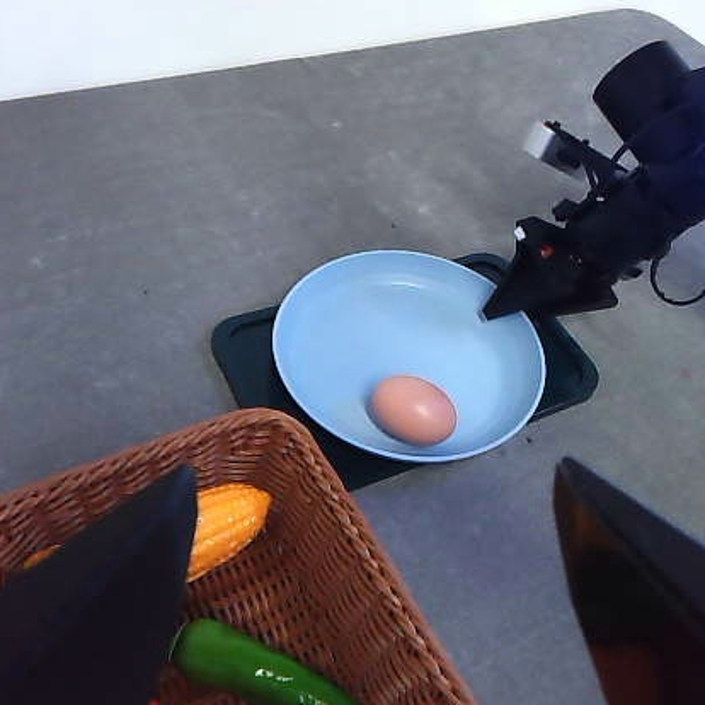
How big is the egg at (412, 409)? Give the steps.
True size ≈ 6.1 cm
Edges: (373, 390), (453, 430)
Apparent size = √((453 - 373)² + (430 - 390)²) = 89 px
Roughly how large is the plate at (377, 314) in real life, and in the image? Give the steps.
True size ≈ 20.3 cm
Edges: (288, 295), (530, 416)
Apparent size = √((530 - 288)² + (416 - 295)²) = 271 px
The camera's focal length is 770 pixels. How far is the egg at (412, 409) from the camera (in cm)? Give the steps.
Depth = focal length × true size / apparent size = 770 × 6.1 / 89 = 52.8 cm
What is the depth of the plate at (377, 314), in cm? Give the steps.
Depth = focal length × true size / apparent size = 770 × 20.3 / 271 = 57.7 cm
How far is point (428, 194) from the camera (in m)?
0.76
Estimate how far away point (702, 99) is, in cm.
48.2
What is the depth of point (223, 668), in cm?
38.6
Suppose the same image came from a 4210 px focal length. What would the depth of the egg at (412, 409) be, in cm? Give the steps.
Depth = focal length × true size / apparent size = 4210 × 6.1 / 89 = 288.6 cm
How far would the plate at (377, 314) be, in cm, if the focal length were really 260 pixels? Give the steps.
Depth = focal length × true size / apparent size = 260 × 20.3 / 271 = 19.5 cm
